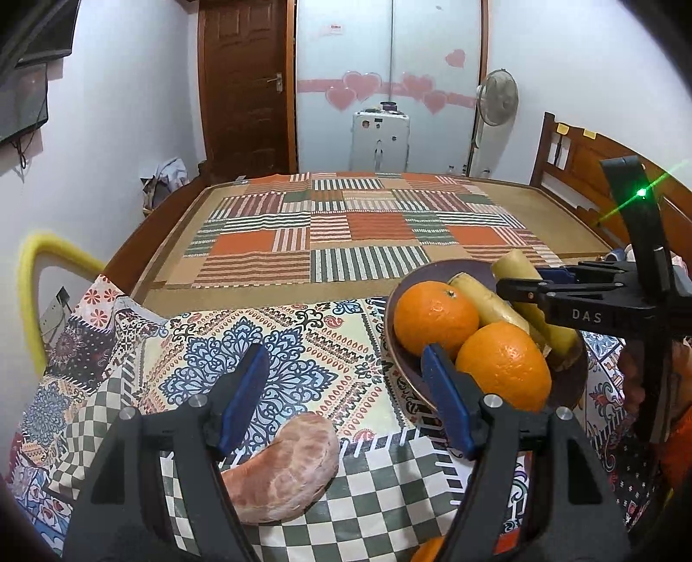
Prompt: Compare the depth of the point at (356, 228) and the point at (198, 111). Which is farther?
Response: the point at (198, 111)

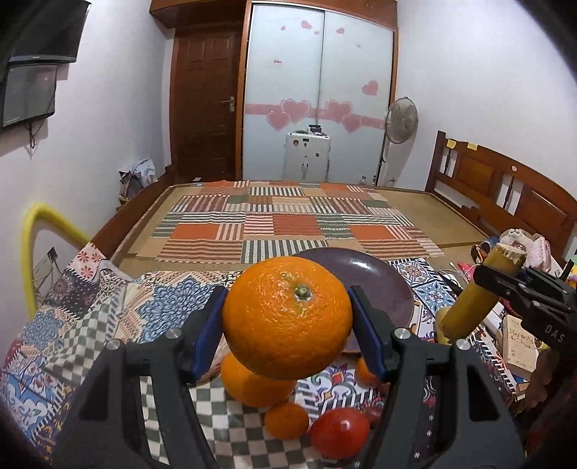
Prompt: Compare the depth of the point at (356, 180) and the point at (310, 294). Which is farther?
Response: the point at (356, 180)

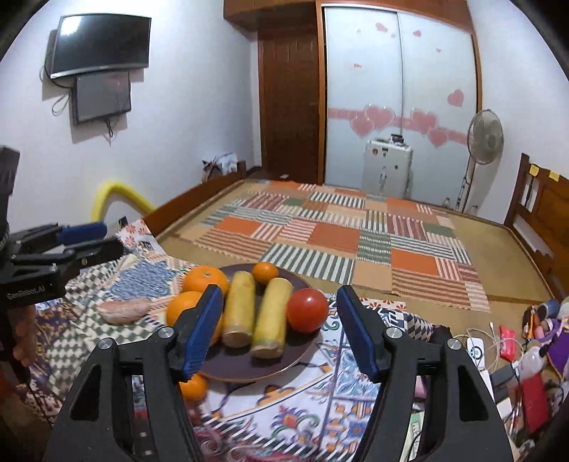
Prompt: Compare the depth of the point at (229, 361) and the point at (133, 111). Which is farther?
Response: the point at (133, 111)

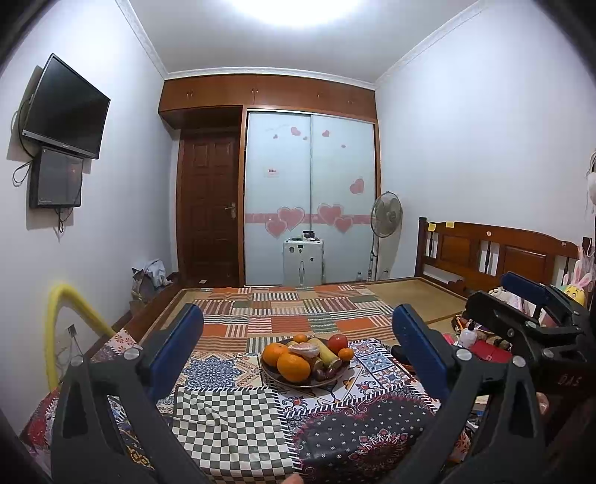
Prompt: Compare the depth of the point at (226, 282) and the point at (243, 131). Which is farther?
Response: the point at (226, 282)

